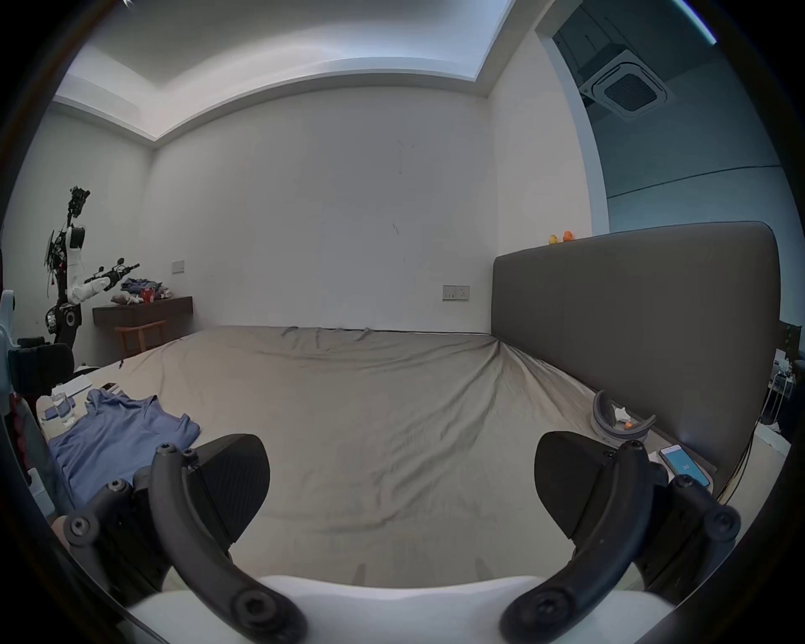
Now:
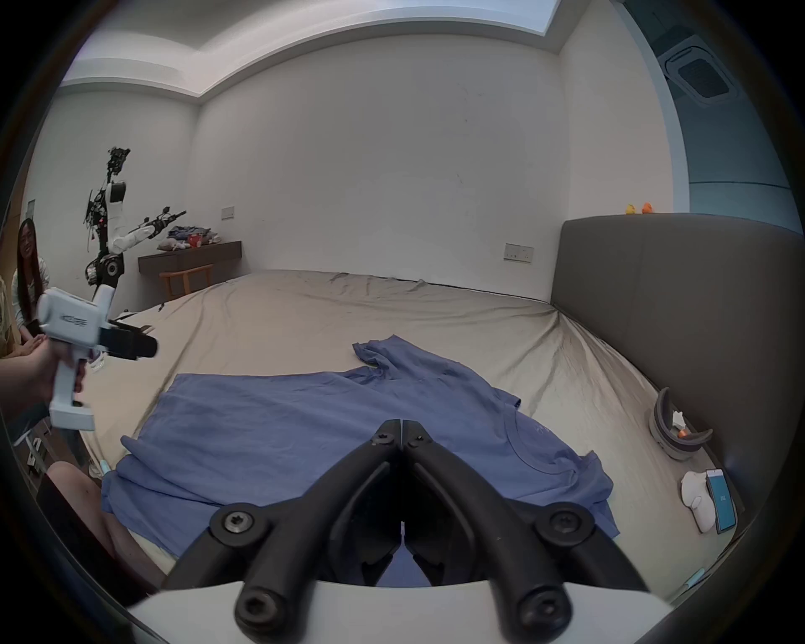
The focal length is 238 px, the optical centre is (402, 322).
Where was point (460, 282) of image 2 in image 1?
[404, 326]
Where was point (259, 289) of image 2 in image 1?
[214, 347]
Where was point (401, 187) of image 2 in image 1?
[343, 241]
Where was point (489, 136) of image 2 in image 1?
[423, 186]
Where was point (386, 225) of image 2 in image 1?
[331, 278]
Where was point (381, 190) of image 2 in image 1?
[324, 245]
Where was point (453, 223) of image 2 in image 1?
[392, 272]
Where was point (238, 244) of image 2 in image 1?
[189, 300]
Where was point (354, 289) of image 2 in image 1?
[305, 343]
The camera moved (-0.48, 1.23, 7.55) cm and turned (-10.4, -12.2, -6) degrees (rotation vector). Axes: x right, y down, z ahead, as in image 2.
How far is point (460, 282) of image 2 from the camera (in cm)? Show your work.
Match in image 1: (404, 326)
Lens distortion: small
Corrected for the turn = (404, 326) rotated by (10.4, 12.2, 6) degrees = (458, 285)
Disparity in y = 285 - 282 = 3 px, too small to triangulate
Estimated depth ≈ 136.6 cm
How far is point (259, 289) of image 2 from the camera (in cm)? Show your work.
Match in image 1: (214, 347)
Lens distortion: too large to triangulate
Estimated depth ≈ 103.9 cm
